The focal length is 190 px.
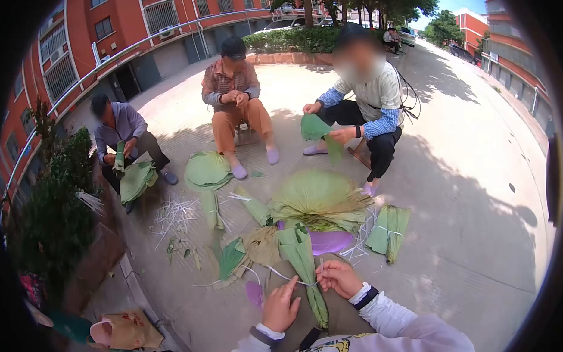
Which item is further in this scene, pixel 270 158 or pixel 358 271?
pixel 270 158

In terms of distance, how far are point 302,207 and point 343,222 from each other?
20.8cm

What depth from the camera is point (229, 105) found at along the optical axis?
1.439 meters

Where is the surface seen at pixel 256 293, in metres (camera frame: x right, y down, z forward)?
(-0.129, 0.615, 0.823)

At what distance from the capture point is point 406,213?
958 millimetres

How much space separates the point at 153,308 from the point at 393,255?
1.455 m

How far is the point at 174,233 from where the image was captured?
1153 mm

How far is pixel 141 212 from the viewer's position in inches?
52.38

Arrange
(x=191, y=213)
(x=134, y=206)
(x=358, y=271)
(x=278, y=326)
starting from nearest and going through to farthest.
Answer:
(x=278, y=326), (x=358, y=271), (x=191, y=213), (x=134, y=206)

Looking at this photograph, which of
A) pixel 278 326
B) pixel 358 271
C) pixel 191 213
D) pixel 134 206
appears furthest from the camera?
pixel 134 206

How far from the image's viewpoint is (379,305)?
1.016ft

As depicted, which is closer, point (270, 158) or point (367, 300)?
point (367, 300)

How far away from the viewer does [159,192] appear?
1.423 meters

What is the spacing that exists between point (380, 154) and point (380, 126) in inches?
5.89

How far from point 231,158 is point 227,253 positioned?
2.341 ft

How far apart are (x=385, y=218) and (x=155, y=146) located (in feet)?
6.245

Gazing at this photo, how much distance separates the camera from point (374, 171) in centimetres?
96.1

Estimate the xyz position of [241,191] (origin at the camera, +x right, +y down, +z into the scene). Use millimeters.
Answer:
(-280, 111, 1280)

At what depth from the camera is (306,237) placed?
0.467 meters

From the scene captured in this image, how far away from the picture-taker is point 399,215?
956 millimetres

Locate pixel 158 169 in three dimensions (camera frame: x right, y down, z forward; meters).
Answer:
(-1.193, -0.074, 1.508)

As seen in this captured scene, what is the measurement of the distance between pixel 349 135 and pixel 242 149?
1110 millimetres
